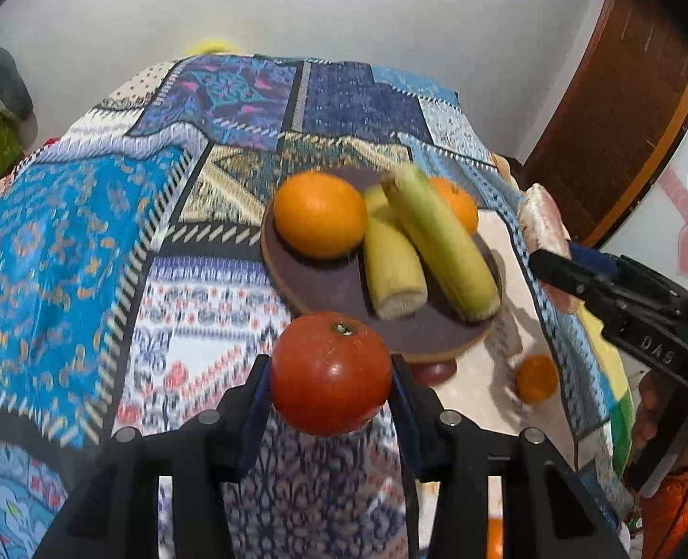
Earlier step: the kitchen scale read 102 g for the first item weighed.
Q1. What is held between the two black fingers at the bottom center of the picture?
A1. A round red tomato

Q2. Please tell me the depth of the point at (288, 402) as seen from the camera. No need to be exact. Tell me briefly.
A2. It's roughly 9 cm from the lens.

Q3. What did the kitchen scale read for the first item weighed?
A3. 102 g

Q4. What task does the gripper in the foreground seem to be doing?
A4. It seems to be moving produce to or from a plate.

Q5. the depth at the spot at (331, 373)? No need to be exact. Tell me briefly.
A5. 9 cm.

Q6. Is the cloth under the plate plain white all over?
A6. No, it has a colorful patchwork pattern.

